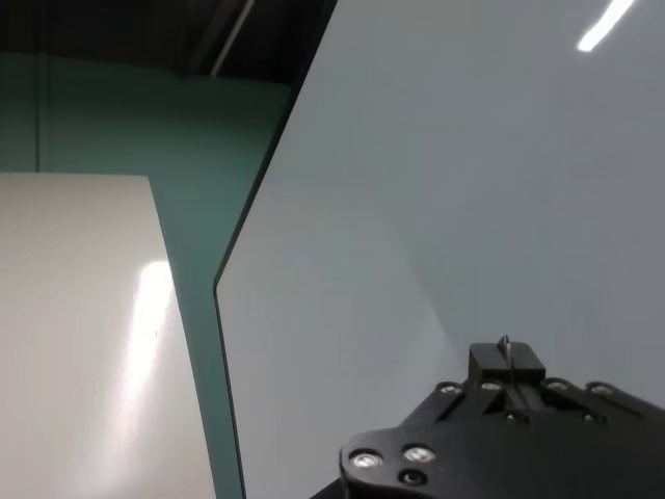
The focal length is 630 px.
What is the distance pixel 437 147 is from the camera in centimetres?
41.9

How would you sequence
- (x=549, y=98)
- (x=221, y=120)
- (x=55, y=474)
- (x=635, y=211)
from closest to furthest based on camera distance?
1. (x=635, y=211)
2. (x=549, y=98)
3. (x=55, y=474)
4. (x=221, y=120)

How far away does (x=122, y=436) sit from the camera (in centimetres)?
115.2

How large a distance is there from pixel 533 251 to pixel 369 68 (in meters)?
0.237

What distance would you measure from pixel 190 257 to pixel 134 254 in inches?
9.92

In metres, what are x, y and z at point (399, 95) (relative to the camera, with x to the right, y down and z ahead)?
(0.042, -0.120, 0.464)

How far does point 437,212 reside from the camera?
0.419 meters

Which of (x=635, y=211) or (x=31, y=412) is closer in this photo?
(x=635, y=211)

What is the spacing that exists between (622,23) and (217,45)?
1956 millimetres

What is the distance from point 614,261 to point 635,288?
16 mm

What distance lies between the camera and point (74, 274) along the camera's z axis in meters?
1.331

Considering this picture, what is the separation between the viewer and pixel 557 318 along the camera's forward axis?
32.4 centimetres

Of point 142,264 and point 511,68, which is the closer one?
point 511,68

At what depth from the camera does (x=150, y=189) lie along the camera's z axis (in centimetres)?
160.6

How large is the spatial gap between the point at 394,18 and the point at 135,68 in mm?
1748

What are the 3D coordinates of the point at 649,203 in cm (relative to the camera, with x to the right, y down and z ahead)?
(13.5, -2.4, 27.8)

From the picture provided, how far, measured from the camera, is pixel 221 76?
218.5 cm

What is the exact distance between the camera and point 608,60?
0.976 ft

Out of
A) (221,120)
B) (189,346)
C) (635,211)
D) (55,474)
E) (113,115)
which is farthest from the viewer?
(221,120)

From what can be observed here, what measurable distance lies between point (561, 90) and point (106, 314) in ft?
3.819

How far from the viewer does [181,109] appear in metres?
2.000

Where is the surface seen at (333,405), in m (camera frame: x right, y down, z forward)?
(-0.008, 0.131, 0.559)

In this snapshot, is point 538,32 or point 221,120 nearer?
point 538,32
